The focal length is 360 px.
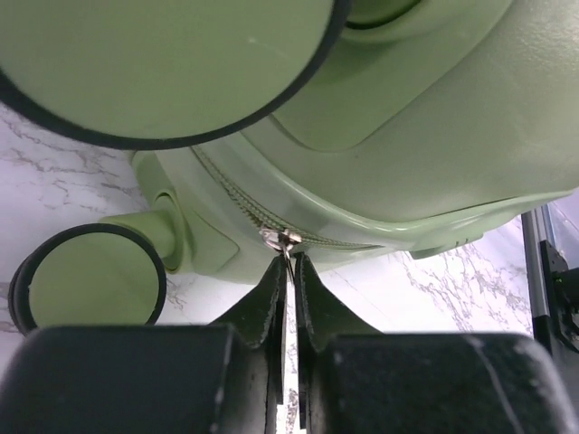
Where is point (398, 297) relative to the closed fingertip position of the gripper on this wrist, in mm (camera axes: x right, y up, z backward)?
(99, -56, -181)

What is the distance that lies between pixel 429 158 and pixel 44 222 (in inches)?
7.52

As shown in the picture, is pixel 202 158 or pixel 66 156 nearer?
pixel 202 158

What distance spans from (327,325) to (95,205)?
0.590ft

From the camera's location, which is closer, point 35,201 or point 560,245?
point 35,201

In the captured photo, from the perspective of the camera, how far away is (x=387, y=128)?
105 millimetres

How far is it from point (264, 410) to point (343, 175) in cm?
7.6

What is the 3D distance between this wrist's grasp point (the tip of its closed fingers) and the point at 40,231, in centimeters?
13.6

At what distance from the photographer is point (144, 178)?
0.688ft

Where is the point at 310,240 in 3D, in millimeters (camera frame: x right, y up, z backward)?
(6, -9, -144)

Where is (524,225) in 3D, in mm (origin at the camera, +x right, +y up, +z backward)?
(409, -13, -625)

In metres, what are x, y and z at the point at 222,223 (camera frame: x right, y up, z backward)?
(-0.031, -0.002, -0.154)

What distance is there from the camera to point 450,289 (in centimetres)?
38.8

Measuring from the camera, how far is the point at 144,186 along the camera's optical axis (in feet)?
0.70

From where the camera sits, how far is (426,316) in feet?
1.13

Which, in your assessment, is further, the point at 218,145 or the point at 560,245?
the point at 560,245

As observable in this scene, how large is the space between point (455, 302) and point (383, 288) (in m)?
0.12

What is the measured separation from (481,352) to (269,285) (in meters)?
0.08

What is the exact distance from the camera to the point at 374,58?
0.09 meters

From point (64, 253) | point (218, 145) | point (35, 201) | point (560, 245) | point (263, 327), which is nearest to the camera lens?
point (263, 327)

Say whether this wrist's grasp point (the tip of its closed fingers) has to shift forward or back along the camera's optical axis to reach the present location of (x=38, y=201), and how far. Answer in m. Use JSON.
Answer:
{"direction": "forward", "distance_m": 0.039}

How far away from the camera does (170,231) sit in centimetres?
18.2

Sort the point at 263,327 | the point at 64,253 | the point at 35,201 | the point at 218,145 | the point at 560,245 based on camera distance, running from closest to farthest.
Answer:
the point at 263,327 < the point at 218,145 < the point at 64,253 < the point at 35,201 < the point at 560,245

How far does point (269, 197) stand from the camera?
0.13m

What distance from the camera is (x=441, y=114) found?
0.10 m

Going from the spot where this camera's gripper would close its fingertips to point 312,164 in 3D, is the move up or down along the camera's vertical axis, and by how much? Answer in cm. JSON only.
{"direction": "up", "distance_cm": 3.6}

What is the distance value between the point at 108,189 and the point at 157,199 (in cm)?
4.7
